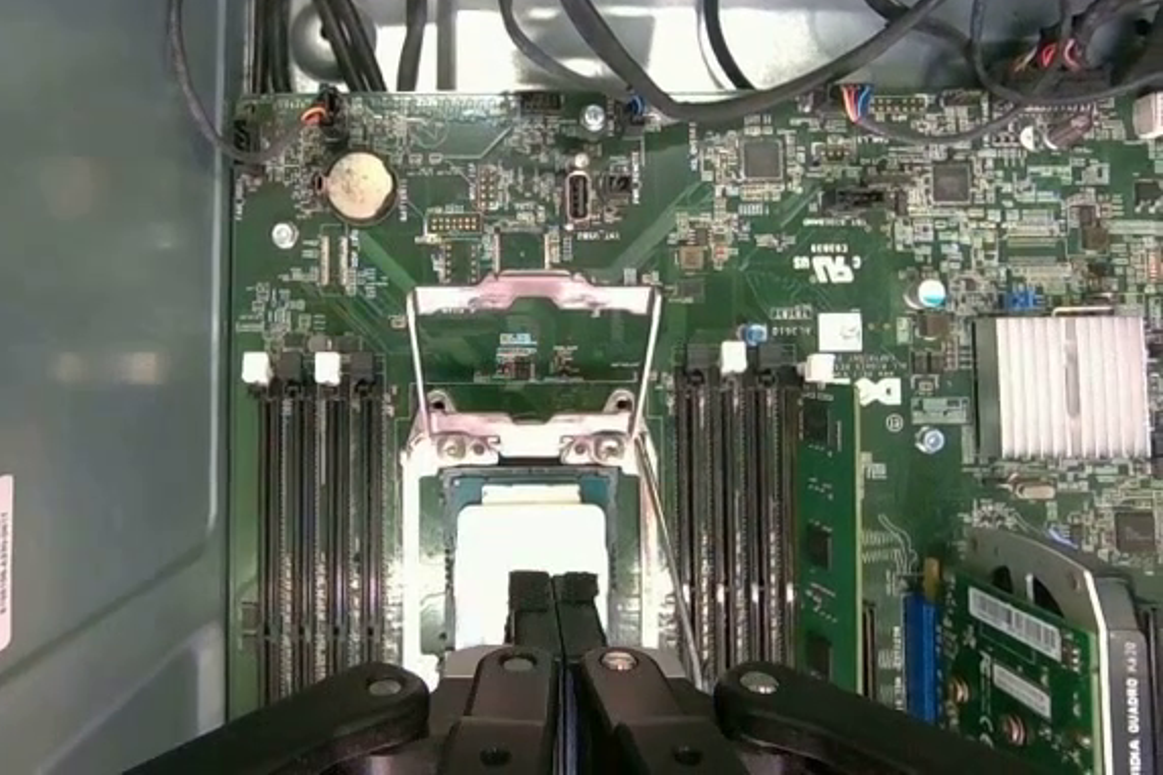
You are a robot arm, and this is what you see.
object width the silver heatsink located at (1062, 379):
46 mm
viewer distance to the silver heatsink located at (1062, 379):
231 mm
